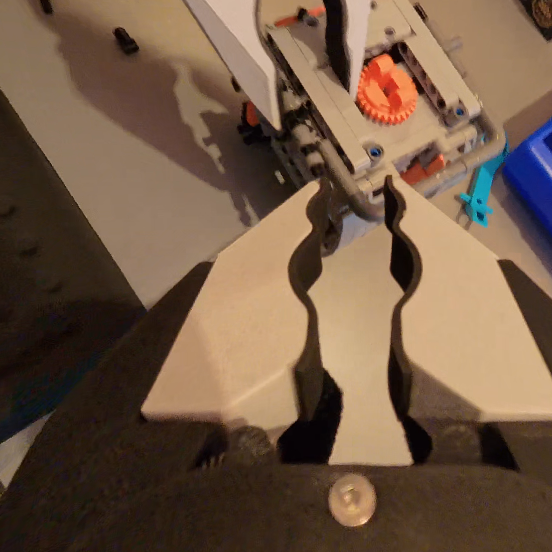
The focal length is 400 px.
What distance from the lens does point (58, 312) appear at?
0.709 ft

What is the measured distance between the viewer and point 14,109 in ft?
0.788

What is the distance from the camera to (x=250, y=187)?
255mm

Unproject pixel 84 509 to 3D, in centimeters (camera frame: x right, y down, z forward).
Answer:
(-2.3, 2.9, 6.2)

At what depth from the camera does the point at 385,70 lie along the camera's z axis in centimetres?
15.4

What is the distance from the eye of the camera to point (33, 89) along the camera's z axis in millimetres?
247

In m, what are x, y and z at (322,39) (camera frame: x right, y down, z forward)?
(0.020, -0.101, 0.159)

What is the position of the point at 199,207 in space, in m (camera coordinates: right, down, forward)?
(-0.042, -0.043, 0.249)

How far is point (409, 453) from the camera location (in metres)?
0.243

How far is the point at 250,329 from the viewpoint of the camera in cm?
8.1

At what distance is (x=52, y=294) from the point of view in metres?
0.217

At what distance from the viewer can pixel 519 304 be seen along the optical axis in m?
0.075
